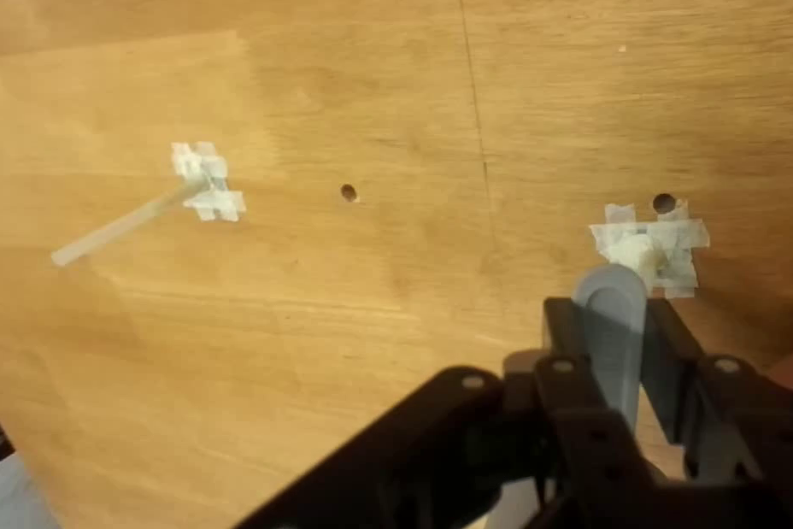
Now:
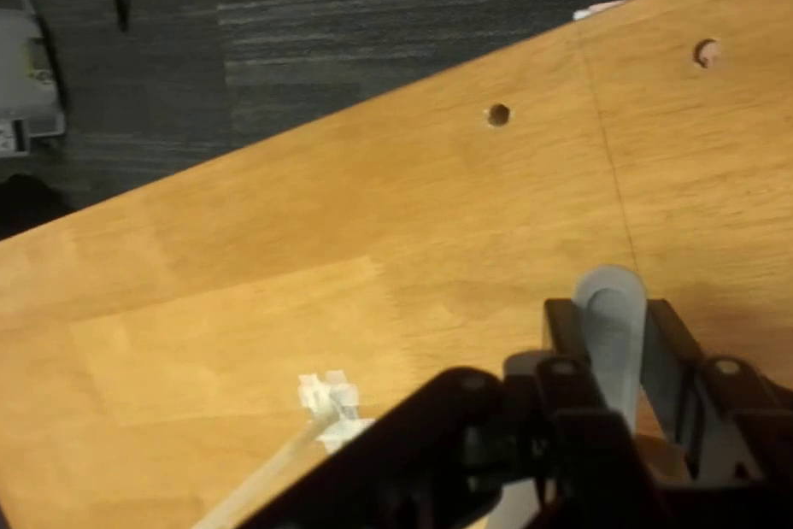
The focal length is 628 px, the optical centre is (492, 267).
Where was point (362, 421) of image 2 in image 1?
[233, 192]
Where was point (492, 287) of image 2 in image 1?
[347, 78]
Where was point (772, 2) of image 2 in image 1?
out of view
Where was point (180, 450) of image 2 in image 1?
[62, 204]
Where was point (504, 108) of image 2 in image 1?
out of view
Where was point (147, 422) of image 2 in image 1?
[28, 173]
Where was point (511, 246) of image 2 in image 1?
[365, 39]
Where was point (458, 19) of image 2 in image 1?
out of view
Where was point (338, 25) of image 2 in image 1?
out of view
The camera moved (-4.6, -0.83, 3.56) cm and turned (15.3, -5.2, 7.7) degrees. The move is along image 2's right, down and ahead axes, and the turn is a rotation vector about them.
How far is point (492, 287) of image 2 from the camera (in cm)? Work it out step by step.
Match in image 1: (347, 78)
Lens distortion: small
Without the rotation = (347, 78) rotated by (-15.3, 5.2, -7.7) degrees = (399, 268)
Shift in x = 399 − 492 = -93 px
Pixels from centre = 399 − 492 = -93 px
Depth = (focal length × move right − pixels from centre × move ahead) ÷ shift = (628 × (-4.6) − (-93) × 3.56) ÷ (-93) = (-2888.8 − (-331.08)) ÷ (-93) = -2557.72 ÷ (-93) = 27.5 cm
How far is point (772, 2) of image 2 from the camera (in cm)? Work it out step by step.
Match in image 1: out of view, so can't triangulate
Depth by eye ≈ 19.9 cm
